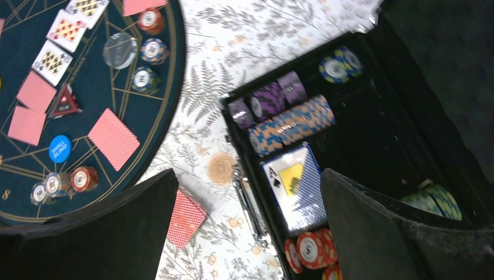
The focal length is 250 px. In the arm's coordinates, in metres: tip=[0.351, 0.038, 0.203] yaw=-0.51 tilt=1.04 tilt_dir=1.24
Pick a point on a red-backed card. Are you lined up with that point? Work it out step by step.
Red-backed card: at (112, 137)
Spot straight below the gripper: (289, 175)
Error right in the image ≈ -0.301 m
Error up in the image ≈ 0.065 m
Image right, in the arm's axes = (cos(yaw), sin(yaw)) = (cos(-0.51), sin(-0.51)) = (0.873, -0.488)
Image up, in the arm's axes = (-sin(yaw), cos(yaw)) = (0.488, 0.873)
Move = error right × image right + error up × image up = -0.301 × (0.873, -0.488) + 0.065 × (0.488, 0.873) = (-0.231, 0.204) m
New position = tip + move = (0.351, 0.038) + (-0.231, 0.204) = (0.120, 0.242) m
Distance to move = √((-0.231)² + 0.204²) = 0.308 m
Lined up (within 0.02 m)? 0.308 ≥ 0.02, so no
